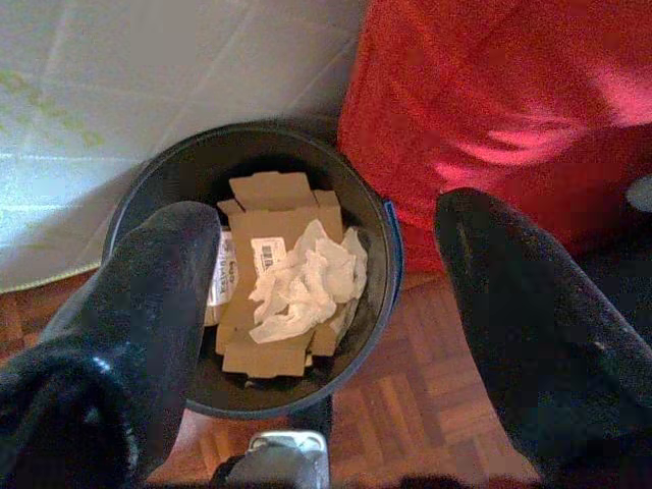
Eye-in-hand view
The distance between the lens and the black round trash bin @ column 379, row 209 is 425 millimetres.
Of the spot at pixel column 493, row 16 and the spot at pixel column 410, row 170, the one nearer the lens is the spot at pixel column 493, row 16.
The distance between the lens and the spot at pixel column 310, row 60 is 380 millimetres.
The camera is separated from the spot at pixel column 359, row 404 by 696 millimetres.
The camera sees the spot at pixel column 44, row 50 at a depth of 259 millimetres.
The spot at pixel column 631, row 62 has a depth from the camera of 157 millimetres.
